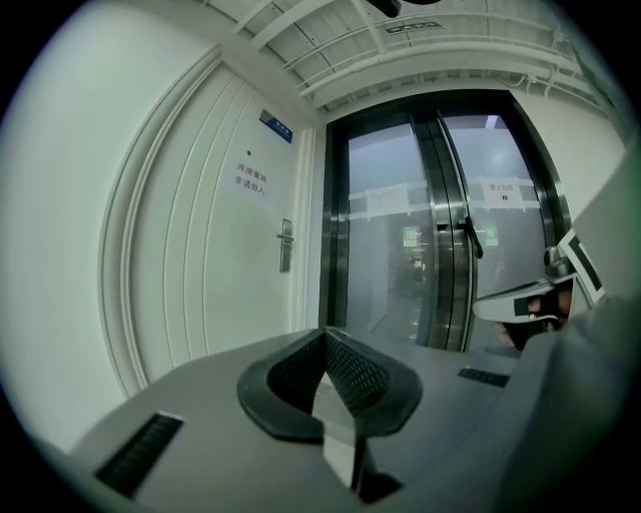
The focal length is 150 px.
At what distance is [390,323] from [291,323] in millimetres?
692

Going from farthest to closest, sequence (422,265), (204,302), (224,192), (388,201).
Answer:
1. (388,201)
2. (422,265)
3. (224,192)
4. (204,302)

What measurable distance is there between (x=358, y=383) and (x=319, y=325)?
3.878 ft

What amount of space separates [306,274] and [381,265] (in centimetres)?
54.2

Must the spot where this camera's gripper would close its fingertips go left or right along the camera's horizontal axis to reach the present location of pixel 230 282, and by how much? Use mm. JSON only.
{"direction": "left", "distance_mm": 428}

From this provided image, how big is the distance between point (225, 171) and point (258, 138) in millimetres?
332

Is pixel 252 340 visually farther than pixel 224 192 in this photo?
Yes

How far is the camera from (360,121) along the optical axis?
1191mm

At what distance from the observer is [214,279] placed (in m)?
0.580

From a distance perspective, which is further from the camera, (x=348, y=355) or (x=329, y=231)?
(x=329, y=231)

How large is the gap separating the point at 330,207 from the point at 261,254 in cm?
71.1

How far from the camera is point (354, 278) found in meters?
1.176

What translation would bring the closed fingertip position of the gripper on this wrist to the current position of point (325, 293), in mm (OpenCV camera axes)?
(27, 244, 1048)

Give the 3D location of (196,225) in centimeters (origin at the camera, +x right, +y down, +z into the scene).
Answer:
(-51.0, -12.1, 51.6)

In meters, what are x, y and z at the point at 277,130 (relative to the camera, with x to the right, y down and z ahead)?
(-0.290, -0.848, 0.837)

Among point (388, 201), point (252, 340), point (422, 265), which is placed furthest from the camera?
point (388, 201)

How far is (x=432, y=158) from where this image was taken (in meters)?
0.852

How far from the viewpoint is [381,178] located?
110.5 centimetres

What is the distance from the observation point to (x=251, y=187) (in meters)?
0.727

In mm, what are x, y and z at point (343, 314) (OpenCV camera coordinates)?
(184, 485, 1186)

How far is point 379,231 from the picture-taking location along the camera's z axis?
1090 millimetres

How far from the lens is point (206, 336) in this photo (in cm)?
52.3

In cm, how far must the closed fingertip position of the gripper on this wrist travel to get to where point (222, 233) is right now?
69.3

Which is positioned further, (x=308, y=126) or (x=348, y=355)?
(x=308, y=126)

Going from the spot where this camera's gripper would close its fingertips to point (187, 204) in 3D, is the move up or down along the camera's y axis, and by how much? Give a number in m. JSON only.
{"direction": "up", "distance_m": 0.257}

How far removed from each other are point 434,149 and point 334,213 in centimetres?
95.9

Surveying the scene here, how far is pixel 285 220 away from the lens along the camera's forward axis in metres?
0.933
